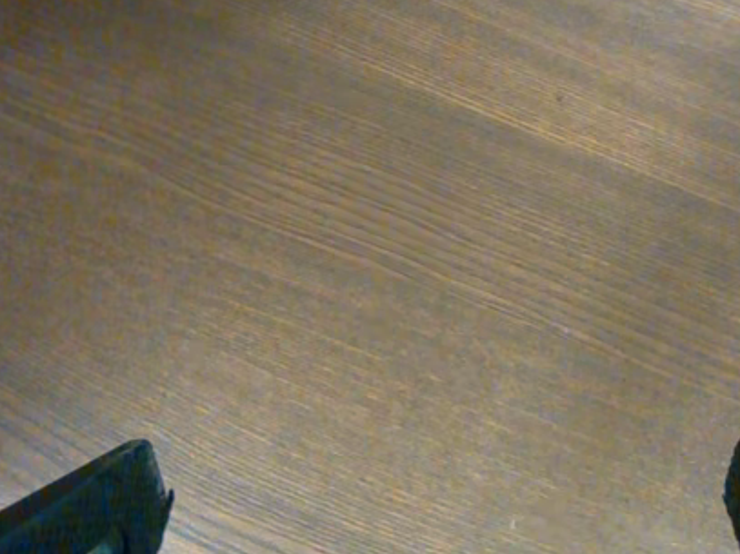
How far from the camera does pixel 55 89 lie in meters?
0.36

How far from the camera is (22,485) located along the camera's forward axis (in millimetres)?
325

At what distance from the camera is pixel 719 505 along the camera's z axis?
0.28 m

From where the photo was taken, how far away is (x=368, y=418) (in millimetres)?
309

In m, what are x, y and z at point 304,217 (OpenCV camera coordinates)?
(-0.035, -0.033, 0.333)

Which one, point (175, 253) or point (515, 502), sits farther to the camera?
point (175, 253)

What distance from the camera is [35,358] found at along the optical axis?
337mm

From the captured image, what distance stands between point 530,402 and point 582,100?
0.17 meters

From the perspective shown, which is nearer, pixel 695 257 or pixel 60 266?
pixel 695 257

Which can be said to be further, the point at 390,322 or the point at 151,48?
the point at 151,48

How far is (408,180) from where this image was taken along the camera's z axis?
0.33 meters

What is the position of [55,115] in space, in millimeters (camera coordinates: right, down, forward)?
(-178, -93, 362)

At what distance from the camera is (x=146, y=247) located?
341mm

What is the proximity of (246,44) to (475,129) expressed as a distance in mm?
145

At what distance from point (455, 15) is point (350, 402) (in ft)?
0.76

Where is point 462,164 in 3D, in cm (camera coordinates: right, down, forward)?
(5.3, -6.3, 32.8)

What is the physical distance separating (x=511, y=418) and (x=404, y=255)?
0.10 meters

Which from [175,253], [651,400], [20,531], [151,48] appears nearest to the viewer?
[20,531]

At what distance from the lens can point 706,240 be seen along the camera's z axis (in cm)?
30.3

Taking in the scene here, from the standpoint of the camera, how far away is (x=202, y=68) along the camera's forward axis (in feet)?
1.17

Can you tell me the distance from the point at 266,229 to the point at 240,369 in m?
0.08

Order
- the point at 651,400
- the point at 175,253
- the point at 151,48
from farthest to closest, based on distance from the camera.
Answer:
the point at 151,48
the point at 175,253
the point at 651,400

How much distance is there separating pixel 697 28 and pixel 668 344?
0.630ft
